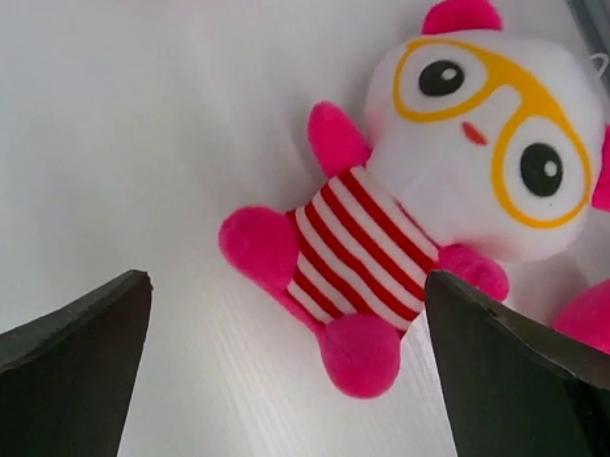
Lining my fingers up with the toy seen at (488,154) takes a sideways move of 0.092 m to the right.
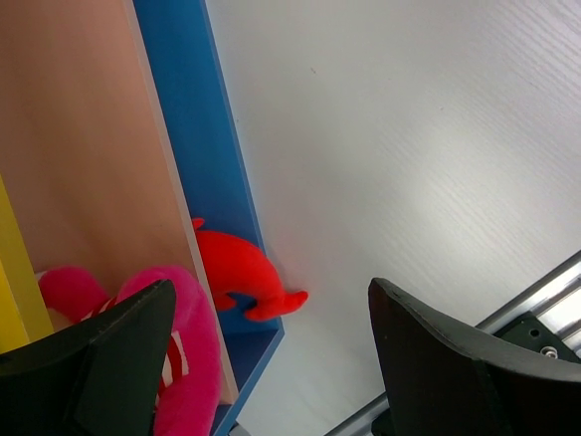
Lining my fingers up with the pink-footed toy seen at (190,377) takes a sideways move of 0.046 m to the left.
